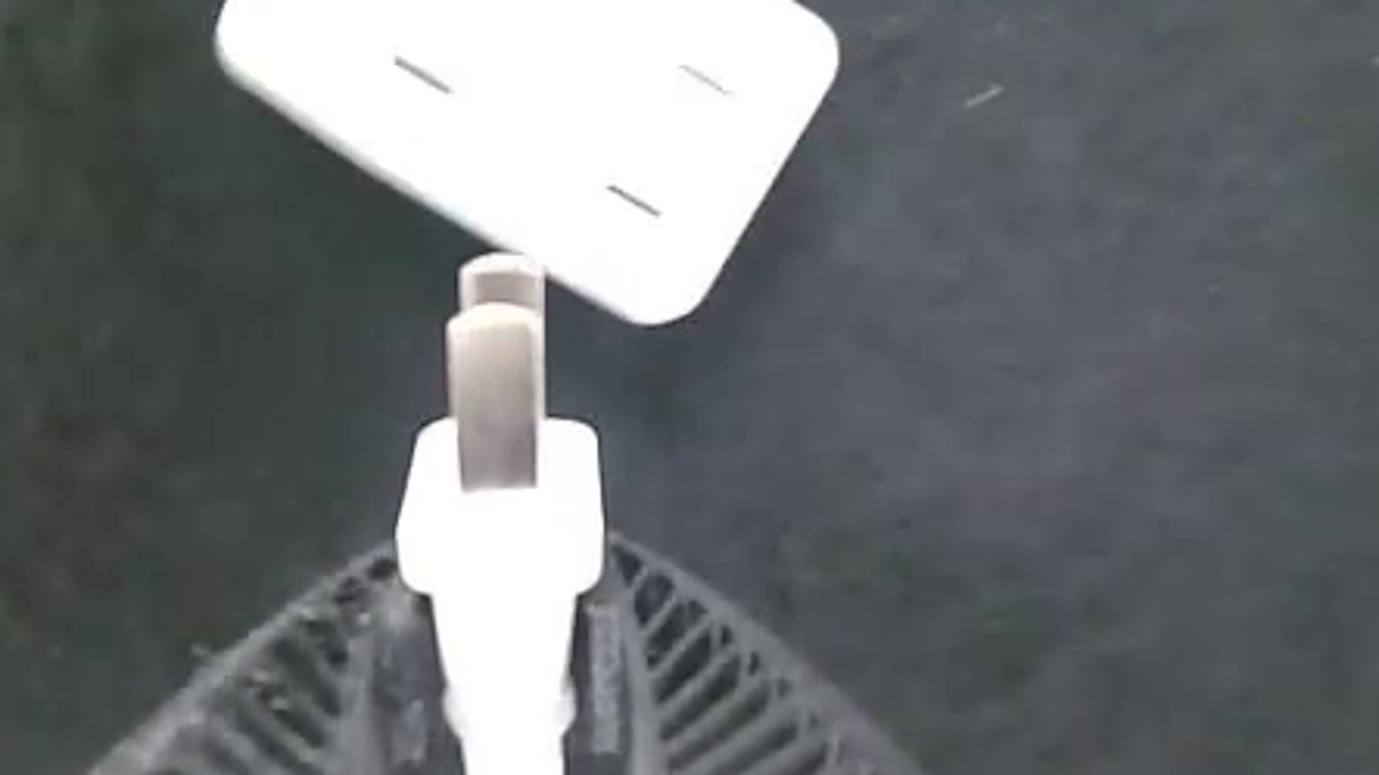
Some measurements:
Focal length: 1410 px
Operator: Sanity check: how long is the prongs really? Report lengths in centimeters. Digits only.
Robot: 1.9
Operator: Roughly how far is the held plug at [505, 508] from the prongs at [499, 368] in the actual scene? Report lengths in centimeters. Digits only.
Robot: 1.2
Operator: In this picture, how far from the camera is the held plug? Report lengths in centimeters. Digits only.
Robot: 11.4
